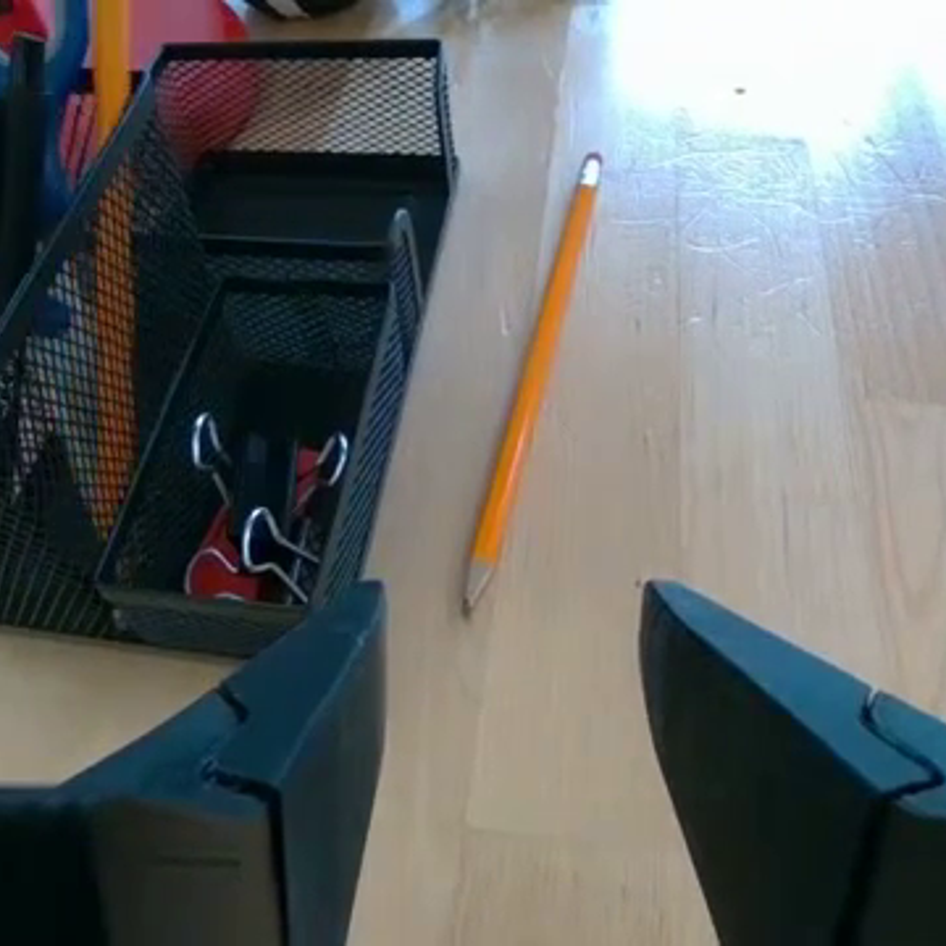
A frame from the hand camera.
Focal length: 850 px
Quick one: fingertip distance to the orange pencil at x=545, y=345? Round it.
Roughly 17 cm.
